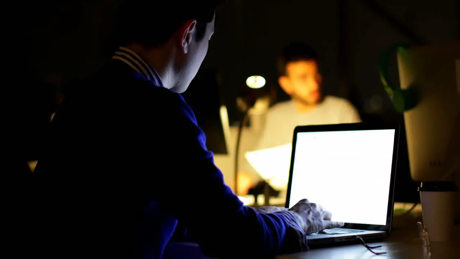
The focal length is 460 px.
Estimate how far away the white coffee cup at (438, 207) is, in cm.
104.4
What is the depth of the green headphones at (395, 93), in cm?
135.4
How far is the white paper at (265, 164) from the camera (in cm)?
194.1
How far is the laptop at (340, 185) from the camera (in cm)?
116.5
